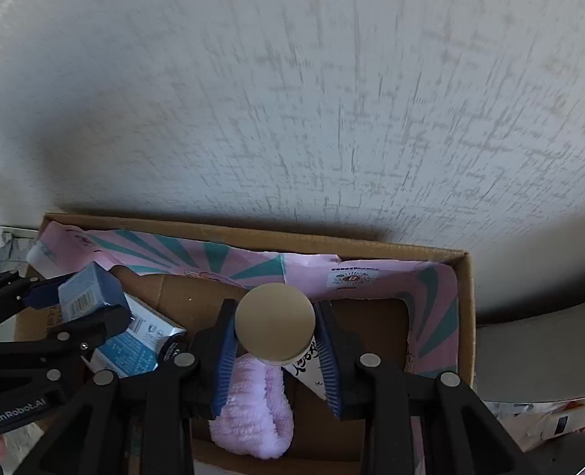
Point to a round beige jar. -> (274,323)
Distance of the point at (444,104) from the lens in cm? Answer in a sentence. -> Looking through the camera, the point at (444,104) is about 6.3 cm away.
Point to a cardboard box, then give the depth in cm. -> (462,292), 10.8 cm
Assess if the point at (133,322) is at a larger distance from the camera than the point at (428,104). -> Yes
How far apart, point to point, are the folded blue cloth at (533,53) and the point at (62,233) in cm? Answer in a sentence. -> I can't tell, because I don't see any folded blue cloth.
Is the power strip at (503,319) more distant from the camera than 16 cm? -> I don't see any power strip in this image.
